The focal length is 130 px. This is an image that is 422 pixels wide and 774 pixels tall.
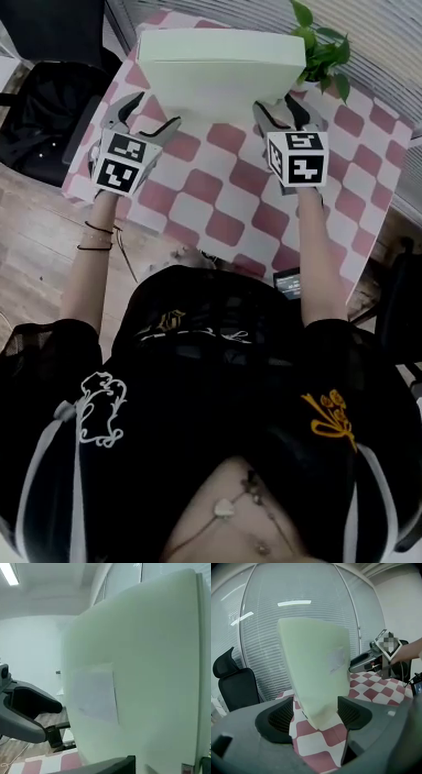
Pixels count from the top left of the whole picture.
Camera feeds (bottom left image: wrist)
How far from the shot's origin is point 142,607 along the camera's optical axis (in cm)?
9.8

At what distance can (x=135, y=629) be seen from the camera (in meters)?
0.104

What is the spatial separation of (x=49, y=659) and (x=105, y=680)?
12.505 feet

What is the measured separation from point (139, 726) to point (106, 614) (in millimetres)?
109

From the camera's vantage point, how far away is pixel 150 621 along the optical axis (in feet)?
0.303

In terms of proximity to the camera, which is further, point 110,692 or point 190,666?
point 110,692

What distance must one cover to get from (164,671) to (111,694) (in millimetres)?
58

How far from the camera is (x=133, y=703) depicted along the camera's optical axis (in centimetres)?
10.3

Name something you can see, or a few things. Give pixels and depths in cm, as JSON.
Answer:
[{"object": "slab", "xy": [141, 691], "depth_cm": 9.7}]

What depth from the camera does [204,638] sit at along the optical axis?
0.064m

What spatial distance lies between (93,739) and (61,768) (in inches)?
11.53

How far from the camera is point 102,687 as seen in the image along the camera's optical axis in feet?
0.437

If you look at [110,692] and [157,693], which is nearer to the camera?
[157,693]

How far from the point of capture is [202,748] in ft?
0.207

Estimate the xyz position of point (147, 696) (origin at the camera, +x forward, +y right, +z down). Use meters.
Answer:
(0.093, 0.031, 0.021)

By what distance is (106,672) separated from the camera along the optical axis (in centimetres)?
12.8

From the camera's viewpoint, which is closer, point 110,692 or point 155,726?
point 155,726

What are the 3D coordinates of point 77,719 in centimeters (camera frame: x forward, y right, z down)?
(17.8, -4.1, 6.8)
